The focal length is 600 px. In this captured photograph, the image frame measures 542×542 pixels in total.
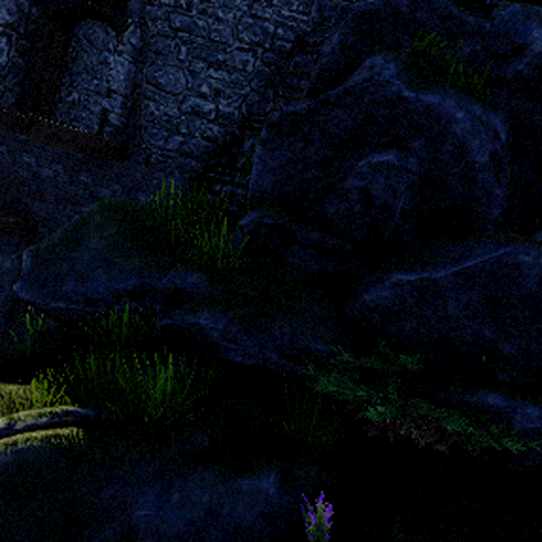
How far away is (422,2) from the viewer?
10140 millimetres

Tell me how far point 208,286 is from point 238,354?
3.62ft

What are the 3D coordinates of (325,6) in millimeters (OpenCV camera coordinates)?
(1210, -5447, 12872)

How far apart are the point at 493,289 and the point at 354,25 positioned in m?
5.64

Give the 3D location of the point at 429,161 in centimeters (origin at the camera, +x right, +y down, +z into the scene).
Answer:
(233, -156, 868)

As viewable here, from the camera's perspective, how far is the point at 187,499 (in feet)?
20.5

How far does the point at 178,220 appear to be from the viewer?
9396 mm

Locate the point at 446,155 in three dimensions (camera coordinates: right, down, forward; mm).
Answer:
(2562, -1632, 8628)

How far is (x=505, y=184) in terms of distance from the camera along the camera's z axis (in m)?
8.78

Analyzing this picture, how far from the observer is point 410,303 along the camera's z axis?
25.2ft

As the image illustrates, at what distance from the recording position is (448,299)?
740cm

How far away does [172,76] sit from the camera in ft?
45.3

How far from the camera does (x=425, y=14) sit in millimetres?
10076

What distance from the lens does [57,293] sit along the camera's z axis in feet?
28.9
